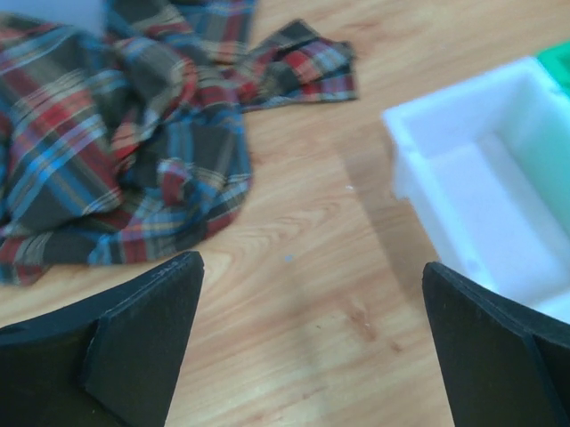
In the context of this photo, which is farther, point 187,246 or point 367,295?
point 187,246

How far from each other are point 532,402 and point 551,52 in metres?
0.28

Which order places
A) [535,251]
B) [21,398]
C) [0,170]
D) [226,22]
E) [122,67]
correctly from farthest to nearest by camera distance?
[226,22], [122,67], [0,170], [535,251], [21,398]

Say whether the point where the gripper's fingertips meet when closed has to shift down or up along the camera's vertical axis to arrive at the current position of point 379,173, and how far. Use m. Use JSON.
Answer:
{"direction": "up", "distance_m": 0.055}

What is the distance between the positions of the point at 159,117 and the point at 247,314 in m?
0.19

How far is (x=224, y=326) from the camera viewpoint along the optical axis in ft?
1.02

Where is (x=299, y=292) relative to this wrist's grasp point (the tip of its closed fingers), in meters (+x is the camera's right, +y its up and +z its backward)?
(0.002, -0.044, -0.163)

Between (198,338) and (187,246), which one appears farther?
(187,246)

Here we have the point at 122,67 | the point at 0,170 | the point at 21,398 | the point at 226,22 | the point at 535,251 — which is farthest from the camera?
the point at 226,22

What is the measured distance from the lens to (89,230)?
341 mm

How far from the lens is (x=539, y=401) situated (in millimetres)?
69

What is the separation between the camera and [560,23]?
36.5cm

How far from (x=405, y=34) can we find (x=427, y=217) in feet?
0.72

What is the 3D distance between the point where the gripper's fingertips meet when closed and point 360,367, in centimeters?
16.8

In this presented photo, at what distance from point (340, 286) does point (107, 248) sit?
19.5 centimetres

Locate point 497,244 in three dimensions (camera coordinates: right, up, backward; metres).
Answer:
(0.169, -0.024, -0.293)

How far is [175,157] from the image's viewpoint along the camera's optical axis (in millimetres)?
344

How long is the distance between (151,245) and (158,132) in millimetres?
107

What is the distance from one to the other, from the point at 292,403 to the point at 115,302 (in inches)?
8.77

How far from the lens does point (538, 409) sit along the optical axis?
6.9 centimetres

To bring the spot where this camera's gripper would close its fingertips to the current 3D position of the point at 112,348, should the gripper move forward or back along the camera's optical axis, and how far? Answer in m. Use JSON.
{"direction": "back", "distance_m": 0.060}

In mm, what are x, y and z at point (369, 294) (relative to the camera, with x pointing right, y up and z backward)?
(67, -64, -300)

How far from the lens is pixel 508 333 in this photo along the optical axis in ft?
0.26

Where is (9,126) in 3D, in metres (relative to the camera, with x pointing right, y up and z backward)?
(-0.237, 0.075, -0.347)

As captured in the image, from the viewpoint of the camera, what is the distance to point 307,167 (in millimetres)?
355

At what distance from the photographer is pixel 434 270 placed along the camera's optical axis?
13.2 centimetres

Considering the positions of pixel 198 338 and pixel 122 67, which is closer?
pixel 198 338
